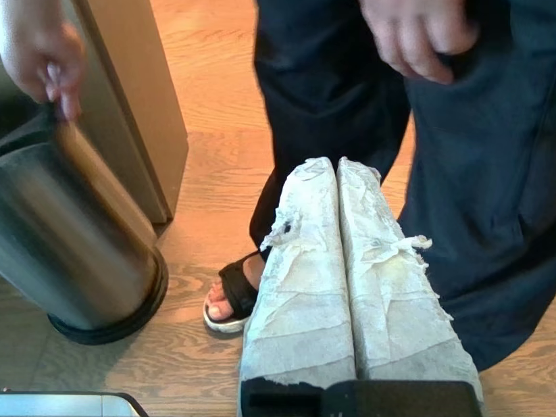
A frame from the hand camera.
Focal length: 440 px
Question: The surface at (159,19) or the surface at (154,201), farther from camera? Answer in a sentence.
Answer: The surface at (159,19), it's more distant.

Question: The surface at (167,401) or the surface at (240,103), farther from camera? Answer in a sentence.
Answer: The surface at (240,103), it's more distant.

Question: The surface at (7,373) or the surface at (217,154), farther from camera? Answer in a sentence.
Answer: The surface at (217,154), it's more distant.

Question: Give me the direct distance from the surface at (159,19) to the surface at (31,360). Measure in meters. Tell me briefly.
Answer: Just about 1.202 meters.

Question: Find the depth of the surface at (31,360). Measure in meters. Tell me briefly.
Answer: 0.802 meters, roughly.

